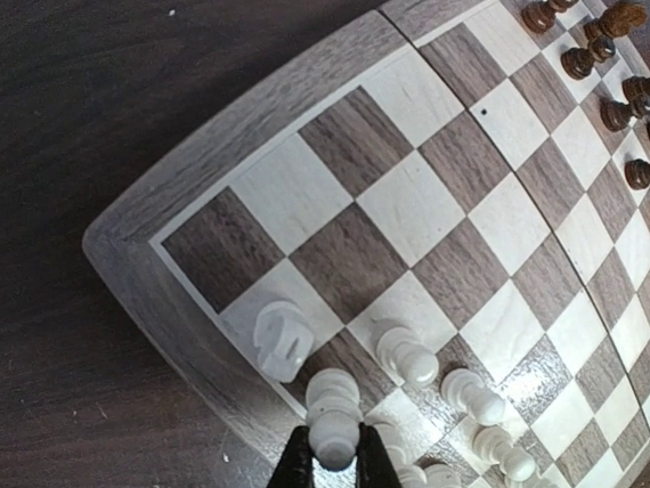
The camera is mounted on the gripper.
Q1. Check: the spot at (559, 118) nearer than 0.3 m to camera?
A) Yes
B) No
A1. A

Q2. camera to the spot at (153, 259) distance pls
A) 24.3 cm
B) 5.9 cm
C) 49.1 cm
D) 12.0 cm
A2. D

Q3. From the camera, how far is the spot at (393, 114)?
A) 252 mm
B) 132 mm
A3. B

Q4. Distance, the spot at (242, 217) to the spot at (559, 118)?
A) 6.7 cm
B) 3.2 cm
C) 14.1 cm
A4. C

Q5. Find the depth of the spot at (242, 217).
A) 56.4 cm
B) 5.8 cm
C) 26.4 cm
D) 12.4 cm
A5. D

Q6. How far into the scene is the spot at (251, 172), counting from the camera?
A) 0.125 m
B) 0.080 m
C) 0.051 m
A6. A

